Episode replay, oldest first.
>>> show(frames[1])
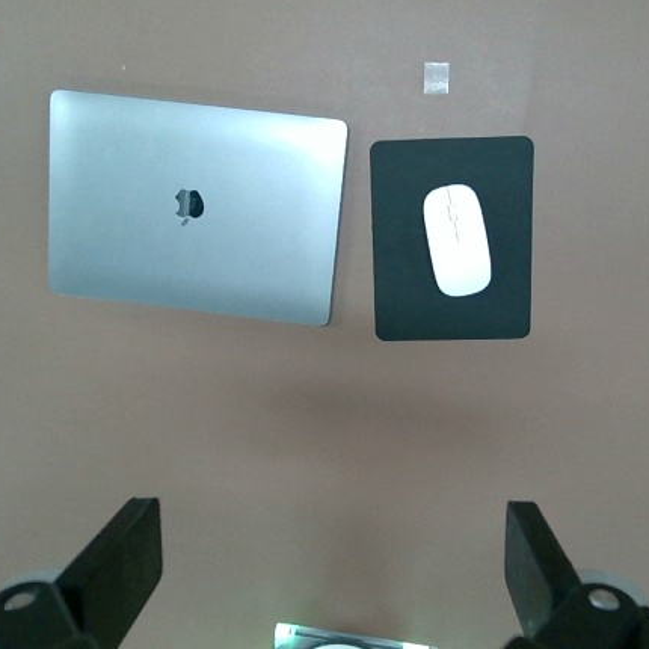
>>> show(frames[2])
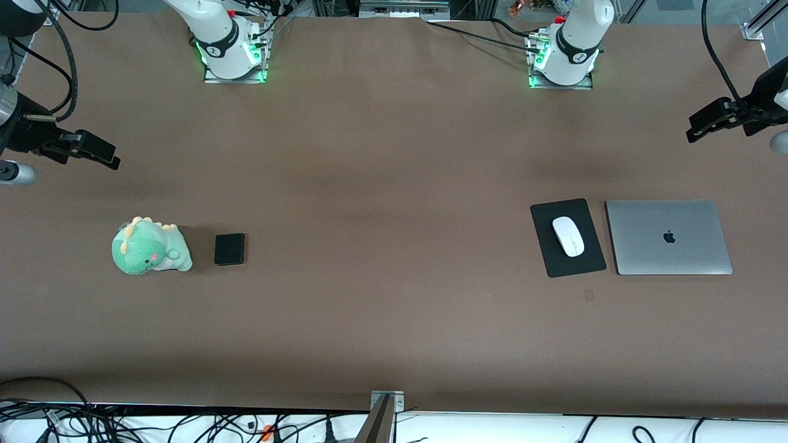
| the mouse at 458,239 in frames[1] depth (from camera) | 59 centimetres |
